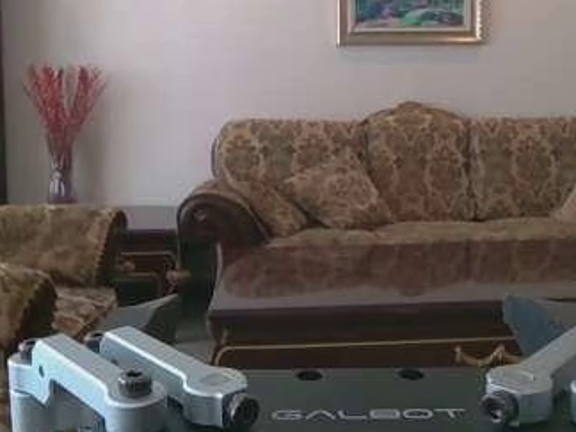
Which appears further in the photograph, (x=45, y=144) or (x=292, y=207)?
(x=45, y=144)

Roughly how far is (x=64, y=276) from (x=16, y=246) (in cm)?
22.0

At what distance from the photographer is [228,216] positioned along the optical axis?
2.908 metres

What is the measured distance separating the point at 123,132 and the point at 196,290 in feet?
3.178

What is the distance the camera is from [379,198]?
11.096 ft

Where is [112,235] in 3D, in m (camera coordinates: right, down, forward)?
(-0.598, 0.064, 2.430)

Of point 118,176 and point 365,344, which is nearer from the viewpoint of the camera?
point 365,344

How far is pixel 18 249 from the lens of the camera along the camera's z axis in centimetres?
229.7

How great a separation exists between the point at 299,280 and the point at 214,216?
3.091ft

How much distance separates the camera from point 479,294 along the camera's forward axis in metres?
1.823

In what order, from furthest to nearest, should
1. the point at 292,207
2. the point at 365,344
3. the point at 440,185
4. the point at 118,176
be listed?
the point at 118,176
the point at 440,185
the point at 292,207
the point at 365,344

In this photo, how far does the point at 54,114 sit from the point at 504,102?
2386 millimetres

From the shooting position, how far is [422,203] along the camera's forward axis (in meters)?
3.487

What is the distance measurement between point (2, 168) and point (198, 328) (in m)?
1.464

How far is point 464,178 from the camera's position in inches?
138.70

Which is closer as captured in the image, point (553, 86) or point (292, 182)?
point (292, 182)

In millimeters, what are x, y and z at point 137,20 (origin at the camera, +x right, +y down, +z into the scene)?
(-803, -1045, 3679)

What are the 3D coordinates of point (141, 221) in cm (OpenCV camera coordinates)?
(-65.7, 2.0, 317.8)

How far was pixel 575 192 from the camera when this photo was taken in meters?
3.367

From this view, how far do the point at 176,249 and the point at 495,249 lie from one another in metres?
1.324

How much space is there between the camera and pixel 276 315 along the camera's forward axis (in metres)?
1.740

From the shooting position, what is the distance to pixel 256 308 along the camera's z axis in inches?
68.87

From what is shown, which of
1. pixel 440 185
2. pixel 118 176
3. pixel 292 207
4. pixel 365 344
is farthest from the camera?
pixel 118 176
